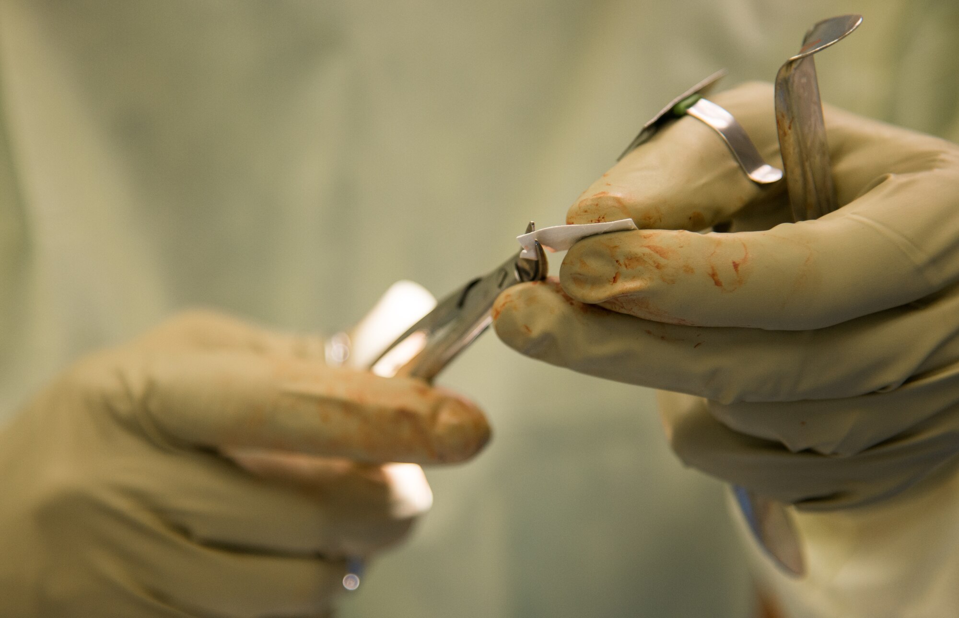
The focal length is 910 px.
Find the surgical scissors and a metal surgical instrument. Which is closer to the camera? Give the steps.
Surgical scissors: at (457, 319), depth ≈ 23.0 cm
Metal surgical instrument: at (805, 207), depth ≈ 19.6 cm
Comparison: 19.6 < 23.0
Closer: metal surgical instrument
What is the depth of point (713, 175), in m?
0.191
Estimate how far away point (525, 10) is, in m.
0.326
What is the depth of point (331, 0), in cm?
33.0
